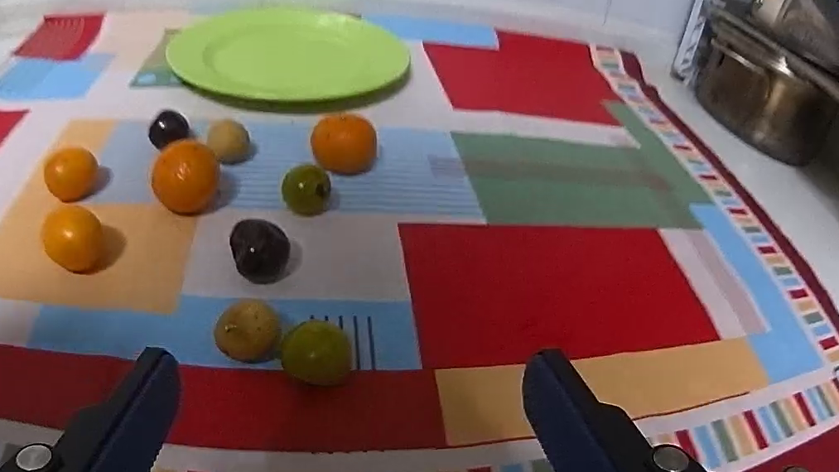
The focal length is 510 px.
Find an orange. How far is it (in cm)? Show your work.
Pixel: (185, 173)
Opposite edges: (185, 139), (185, 214)
Span in the image = 214 - 139 = 75 px
Real span ~ 4.1 cm
Depth = focal length * real span / span in the image = 510 * 4.1 / 75 = 27.9 cm
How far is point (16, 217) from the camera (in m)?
0.262
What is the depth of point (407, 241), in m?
0.281
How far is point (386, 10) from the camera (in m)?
0.538
